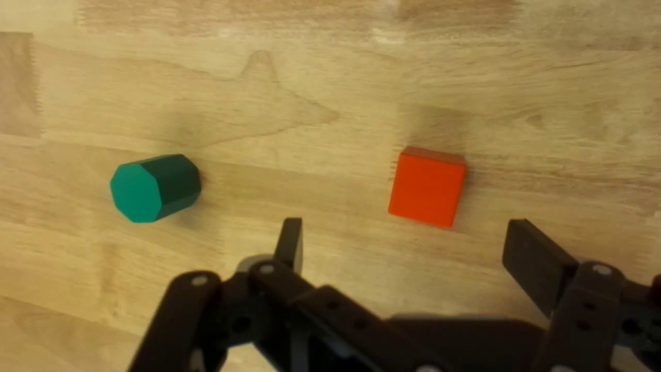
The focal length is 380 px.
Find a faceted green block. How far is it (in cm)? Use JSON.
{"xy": [150, 188], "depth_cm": 22.5}
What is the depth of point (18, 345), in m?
0.363
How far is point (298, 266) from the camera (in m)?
0.138
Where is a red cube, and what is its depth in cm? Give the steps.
Position in the image: (427, 190)
Edges: (394, 177), (460, 194)
Span in pixels = √((460 - 394)² + (194 - 177)²) = 68 px
Actual span ≈ 3.2 cm
Distance = focal length · actual span / span in pixels = 380 · 3.2 / 68 = 17.9 cm
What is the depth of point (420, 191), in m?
0.188
